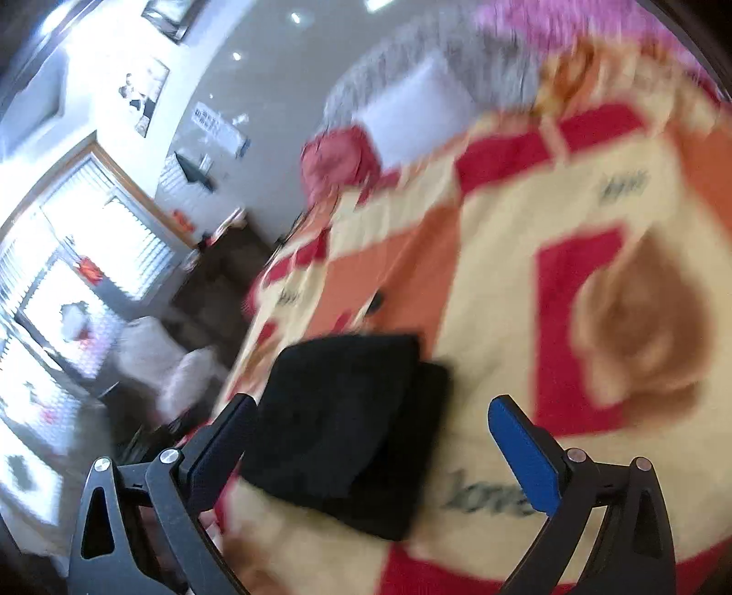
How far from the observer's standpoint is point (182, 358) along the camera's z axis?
1.78m

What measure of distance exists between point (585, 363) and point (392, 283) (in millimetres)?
207

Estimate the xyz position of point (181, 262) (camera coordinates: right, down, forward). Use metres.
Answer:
(-1.797, -0.489, 2.206)

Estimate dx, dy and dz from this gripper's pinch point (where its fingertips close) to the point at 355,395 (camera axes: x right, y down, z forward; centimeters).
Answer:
(-1.1, 1.7, 5.0)

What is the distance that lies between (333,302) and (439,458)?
27.0cm

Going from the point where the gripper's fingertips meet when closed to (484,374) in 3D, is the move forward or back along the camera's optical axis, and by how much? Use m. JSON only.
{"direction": "forward", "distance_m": 0.044}

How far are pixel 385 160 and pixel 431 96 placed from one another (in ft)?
0.86

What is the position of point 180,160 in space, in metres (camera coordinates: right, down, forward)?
(-1.466, -1.181, 1.548)

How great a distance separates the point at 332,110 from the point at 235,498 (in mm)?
1224

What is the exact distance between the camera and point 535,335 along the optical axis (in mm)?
162

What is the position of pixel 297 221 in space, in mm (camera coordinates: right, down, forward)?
(-303, -383, 1089)

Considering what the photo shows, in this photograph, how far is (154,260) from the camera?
2012 millimetres

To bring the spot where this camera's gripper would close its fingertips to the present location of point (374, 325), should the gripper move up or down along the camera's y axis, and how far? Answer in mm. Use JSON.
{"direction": "up", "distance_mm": 26}

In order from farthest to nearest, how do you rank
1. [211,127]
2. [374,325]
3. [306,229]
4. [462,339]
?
[211,127] → [306,229] → [374,325] → [462,339]

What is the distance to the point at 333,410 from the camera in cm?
18.4

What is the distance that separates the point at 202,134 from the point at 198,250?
96.6 centimetres

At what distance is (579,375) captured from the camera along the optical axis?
0.12 metres

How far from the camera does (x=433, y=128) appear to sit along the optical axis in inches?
26.27

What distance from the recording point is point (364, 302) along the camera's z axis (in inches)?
13.12

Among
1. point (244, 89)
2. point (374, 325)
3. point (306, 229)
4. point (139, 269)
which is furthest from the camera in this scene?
point (139, 269)

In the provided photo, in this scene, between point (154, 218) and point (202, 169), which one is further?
point (154, 218)

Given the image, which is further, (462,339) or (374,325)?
(374,325)

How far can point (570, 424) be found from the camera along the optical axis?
0.11m

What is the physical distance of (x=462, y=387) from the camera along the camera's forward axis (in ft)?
0.58

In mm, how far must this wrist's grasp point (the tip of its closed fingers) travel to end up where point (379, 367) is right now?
50

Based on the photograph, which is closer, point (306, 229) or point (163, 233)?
point (306, 229)

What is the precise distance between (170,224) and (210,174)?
897mm
